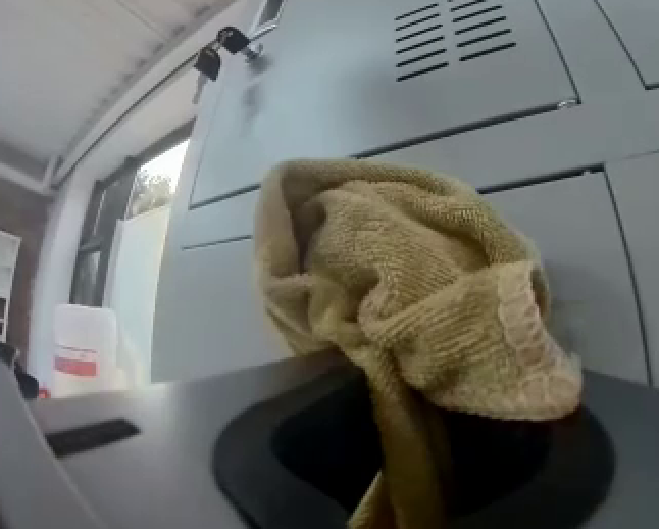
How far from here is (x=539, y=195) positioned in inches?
3.70

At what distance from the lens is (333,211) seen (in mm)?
97

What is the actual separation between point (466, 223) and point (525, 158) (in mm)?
49

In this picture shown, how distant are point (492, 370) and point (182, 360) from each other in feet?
0.662

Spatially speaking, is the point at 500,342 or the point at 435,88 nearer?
the point at 500,342

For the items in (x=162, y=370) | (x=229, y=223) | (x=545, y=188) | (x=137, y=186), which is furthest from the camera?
(x=137, y=186)

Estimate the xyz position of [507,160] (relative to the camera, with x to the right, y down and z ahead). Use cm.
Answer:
(7.0, -4.0, 10.3)

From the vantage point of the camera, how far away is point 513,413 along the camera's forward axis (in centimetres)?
6.5

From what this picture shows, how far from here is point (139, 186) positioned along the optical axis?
2.451 meters

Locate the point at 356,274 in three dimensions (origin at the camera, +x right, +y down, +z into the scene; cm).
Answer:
(0.7, 0.3, 9.1)

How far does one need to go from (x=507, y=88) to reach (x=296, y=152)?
122mm

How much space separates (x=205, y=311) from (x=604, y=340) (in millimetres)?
208

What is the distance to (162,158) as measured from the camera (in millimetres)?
2293

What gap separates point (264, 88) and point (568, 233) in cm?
22.7

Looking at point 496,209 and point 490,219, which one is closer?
point 490,219

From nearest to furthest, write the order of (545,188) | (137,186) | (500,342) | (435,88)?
1. (500,342)
2. (545,188)
3. (435,88)
4. (137,186)

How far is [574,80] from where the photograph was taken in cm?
8.6

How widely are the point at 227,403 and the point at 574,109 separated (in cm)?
15.2

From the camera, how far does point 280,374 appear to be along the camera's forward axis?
0.085 m

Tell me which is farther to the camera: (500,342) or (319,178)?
(319,178)

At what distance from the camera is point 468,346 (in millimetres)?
71

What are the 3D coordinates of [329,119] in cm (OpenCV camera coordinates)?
(-0.3, -8.2, 16.7)

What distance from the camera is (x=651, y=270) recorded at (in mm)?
67
